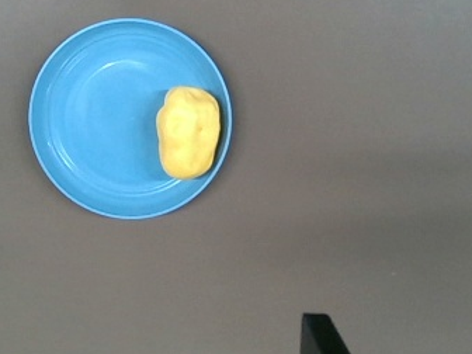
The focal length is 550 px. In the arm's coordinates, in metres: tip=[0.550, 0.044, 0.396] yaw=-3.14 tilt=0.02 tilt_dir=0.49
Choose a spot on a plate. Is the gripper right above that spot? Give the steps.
Plate: pixel (82, 125)
Spot straight below the gripper: (174, 143)
Error right in the picture ≈ -0.095 m
Error up in the picture ≈ 0.012 m
Picture right, in the arm's axes = (cos(yaw), sin(yaw)) = (cos(-3.14), sin(-3.14)) = (-1.000, -0.002)
Picture up, in the arm's axes = (-sin(yaw), cos(yaw)) = (0.002, -1.000)
Move = error right × picture right + error up × picture up = -0.095 × (-1.000, -0.002) + 0.012 × (0.002, -1.000) = (0.095, -0.012) m
New position = tip + move = (0.550, 0.044) + (0.095, -0.012) = (0.645, 0.032) m
Length of the move = √(0.095² + (-0.012)²) = 0.096 m
Lined up (within 0.02 m)? 0.096 ≥ 0.02, so no
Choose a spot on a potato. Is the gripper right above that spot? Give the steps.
Potato: pixel (188, 132)
Spot straight below the gripper: (174, 143)
Error right in the picture ≈ 0.014 m
Error up in the picture ≈ 0.010 m
Picture right, in the arm's axes = (cos(yaw), sin(yaw)) = (cos(-3.14), sin(-3.14)) = (-1.000, -0.002)
Picture up, in the arm's axes = (-sin(yaw), cos(yaw)) = (0.002, -1.000)
Move = error right × picture right + error up × picture up = 0.014 × (-1.000, -0.002) + 0.010 × (0.002, -1.000) = (-0.014, -0.010) m
New position = tip + move = (0.550, 0.044) + (-0.014, -0.010) = (0.536, 0.034) m
Length of the move = √((-0.014)² + (-0.010)²) = 0.017 m
Lined up (within 0.02 m)? 0.017 < 0.02, so yes
